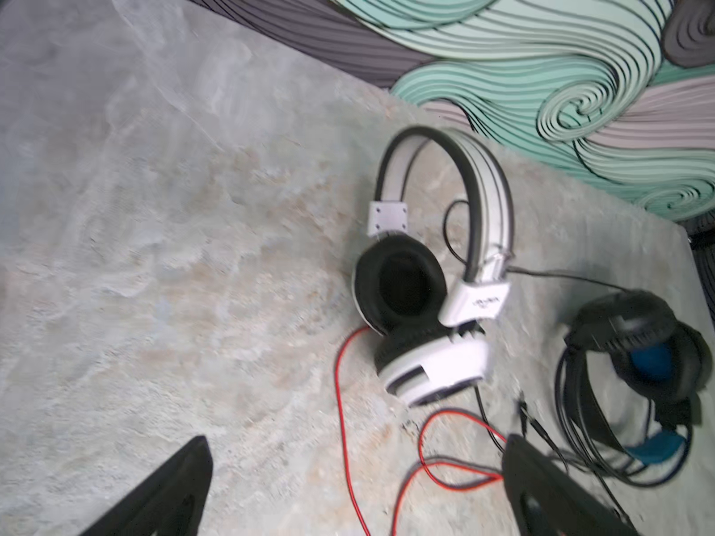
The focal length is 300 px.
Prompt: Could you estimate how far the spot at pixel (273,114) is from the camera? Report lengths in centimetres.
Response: 37.0cm

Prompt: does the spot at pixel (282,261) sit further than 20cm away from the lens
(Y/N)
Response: Y

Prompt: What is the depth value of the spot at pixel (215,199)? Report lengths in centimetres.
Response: 31.3cm

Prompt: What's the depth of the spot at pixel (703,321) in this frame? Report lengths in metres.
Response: 0.569m

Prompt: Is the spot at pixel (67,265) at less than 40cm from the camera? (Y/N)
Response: Y

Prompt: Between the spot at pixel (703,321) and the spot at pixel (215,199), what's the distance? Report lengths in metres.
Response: 0.857m

